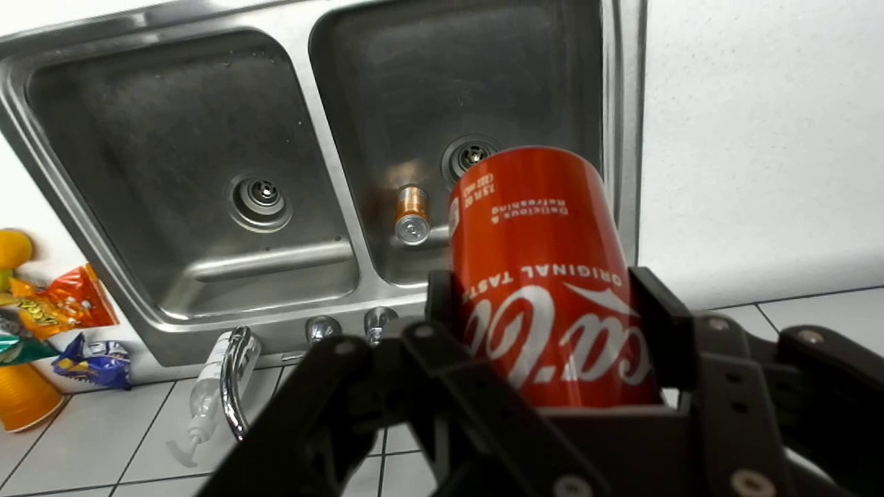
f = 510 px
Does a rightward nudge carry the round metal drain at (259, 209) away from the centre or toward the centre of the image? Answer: toward the centre
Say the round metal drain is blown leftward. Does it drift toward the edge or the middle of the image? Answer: the edge
